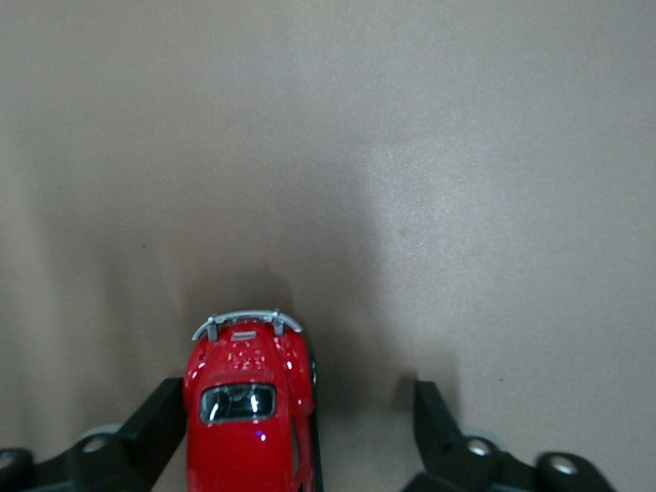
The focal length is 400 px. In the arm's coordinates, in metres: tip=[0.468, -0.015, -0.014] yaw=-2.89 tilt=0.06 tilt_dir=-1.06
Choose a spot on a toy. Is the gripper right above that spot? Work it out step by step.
Toy: pixel (248, 411)
Spot straight below the gripper: (304, 391)
Offset right in the image ≈ -0.013 m
Offset up in the image ≈ 0.014 m, ignoring height (the point only appears below the landing spot because of the viewpoint)
Image right, in the arm's axes = (cos(yaw), sin(yaw)) = (cos(-2.89), sin(-2.89)) = (-0.969, -0.249)
Image up, in the arm's axes = (-sin(yaw), cos(yaw)) = (0.249, -0.969)
Move = offset right * image right + offset up * image up = -0.013 * (-0.969, -0.249) + 0.014 * (0.249, -0.969) = (0.016, -0.010) m
Target = tip + move = (0.468, -0.015) + (0.016, -0.010) = (0.484, -0.025) m
Distance to move = sqrt(0.016^2 + (-0.010)^2) = 0.019 m
Lined up (within 0.02 m)? 0.019 < 0.02, so yes
